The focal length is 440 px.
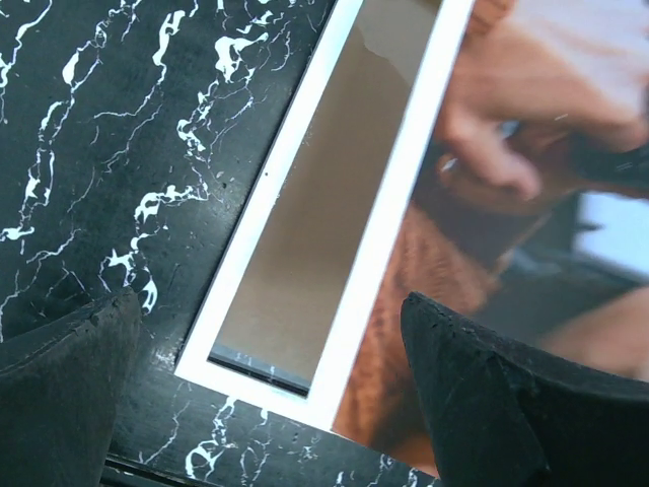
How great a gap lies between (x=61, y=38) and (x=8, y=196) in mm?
134

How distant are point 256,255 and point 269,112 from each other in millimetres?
128

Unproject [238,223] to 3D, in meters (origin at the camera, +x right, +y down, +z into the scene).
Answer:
(-0.075, -0.017, 0.376)

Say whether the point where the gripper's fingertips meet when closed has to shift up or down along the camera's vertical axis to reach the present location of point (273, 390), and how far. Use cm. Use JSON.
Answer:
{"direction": "down", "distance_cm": 11.0}

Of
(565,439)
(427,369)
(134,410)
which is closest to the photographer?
(565,439)

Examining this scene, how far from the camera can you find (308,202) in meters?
0.40

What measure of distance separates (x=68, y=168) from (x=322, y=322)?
25.4 centimetres

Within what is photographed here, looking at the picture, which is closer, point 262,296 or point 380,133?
point 262,296

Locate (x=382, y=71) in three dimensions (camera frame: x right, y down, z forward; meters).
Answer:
(0.054, -0.162, 0.421)

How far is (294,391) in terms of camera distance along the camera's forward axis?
1.285 feet

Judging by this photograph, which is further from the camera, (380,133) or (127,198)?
(380,133)

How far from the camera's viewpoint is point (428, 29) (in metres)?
0.44

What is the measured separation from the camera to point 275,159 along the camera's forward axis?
386mm

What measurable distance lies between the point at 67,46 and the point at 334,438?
0.41 metres

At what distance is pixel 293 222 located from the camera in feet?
1.29

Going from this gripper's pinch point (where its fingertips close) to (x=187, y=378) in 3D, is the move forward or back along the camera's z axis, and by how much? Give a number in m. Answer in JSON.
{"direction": "forward", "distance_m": 0.200}

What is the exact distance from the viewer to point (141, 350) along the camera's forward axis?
35.4 cm

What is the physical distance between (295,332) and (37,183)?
24.9cm

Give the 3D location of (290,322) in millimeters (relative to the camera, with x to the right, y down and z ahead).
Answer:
(-31, 70, 392)

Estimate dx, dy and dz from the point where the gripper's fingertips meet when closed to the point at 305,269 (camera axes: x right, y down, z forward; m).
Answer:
(0.001, 0.004, 0.250)

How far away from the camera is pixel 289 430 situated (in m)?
0.40

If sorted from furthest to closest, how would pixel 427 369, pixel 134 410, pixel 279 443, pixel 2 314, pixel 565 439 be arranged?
1. pixel 279 443
2. pixel 134 410
3. pixel 2 314
4. pixel 427 369
5. pixel 565 439

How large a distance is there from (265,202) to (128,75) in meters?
0.15

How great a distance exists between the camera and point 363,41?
1.360ft

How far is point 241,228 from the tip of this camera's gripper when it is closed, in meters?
0.23

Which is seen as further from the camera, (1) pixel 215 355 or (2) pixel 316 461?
(2) pixel 316 461

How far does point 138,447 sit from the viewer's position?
0.35 m
